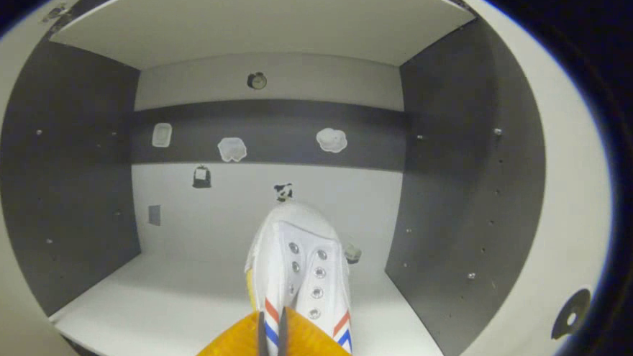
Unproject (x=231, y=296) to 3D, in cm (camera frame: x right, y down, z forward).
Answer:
(-11.4, 18.7, 26.6)

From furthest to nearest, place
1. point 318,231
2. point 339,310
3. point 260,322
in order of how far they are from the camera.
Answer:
point 318,231 > point 339,310 > point 260,322

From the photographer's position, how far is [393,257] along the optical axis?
374 millimetres

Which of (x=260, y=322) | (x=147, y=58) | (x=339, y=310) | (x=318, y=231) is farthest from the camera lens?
(x=147, y=58)

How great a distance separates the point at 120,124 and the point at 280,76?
301mm

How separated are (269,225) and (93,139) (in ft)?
1.100

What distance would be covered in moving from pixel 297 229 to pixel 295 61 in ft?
1.134

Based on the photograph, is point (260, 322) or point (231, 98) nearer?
point (260, 322)

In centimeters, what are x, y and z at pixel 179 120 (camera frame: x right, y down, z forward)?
(-23.2, -12.6, 34.6)

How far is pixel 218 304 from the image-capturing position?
241 millimetres

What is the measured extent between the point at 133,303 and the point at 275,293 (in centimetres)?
24.9

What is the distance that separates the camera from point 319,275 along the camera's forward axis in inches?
5.72

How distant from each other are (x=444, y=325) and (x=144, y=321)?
0.363 metres

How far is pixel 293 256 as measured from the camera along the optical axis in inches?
5.71

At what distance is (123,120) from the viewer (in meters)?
0.302

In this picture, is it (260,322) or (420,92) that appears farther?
(420,92)

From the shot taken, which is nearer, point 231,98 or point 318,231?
point 318,231

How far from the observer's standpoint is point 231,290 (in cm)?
28.1

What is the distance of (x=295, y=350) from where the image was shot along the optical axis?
3.02 inches

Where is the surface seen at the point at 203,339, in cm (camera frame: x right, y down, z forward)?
(-11.3, 19.5, 16.7)

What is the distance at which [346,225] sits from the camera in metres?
0.391

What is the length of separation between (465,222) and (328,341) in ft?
0.684

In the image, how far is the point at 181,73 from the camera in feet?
1.110
